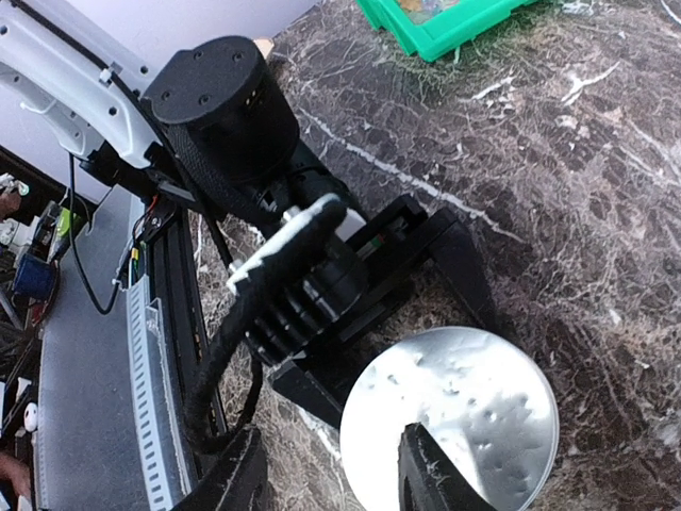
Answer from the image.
the spot at (627, 159) camera range: 0.171m
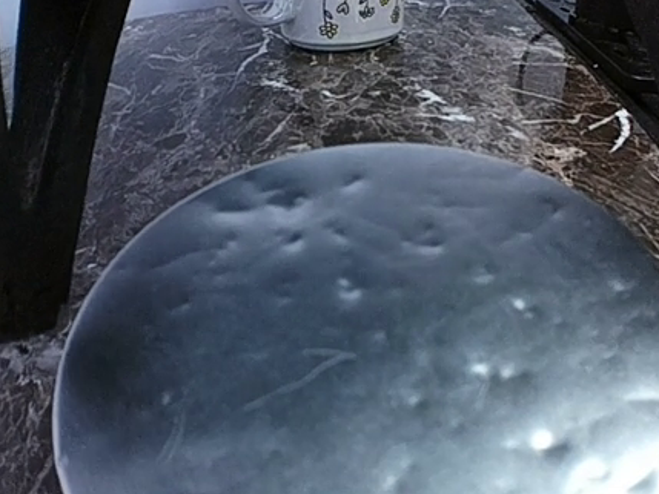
the spot at (394, 92) camera range: 0.273m
